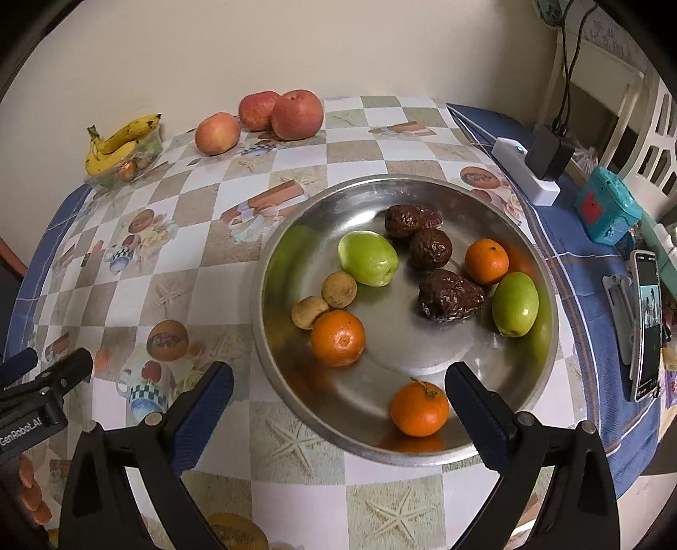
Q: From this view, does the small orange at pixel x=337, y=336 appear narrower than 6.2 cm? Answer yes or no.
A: Yes
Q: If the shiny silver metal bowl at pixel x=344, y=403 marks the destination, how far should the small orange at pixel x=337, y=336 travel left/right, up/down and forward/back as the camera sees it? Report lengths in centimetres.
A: 0.4 cm right / 4.6 cm down / 0.1 cm forward
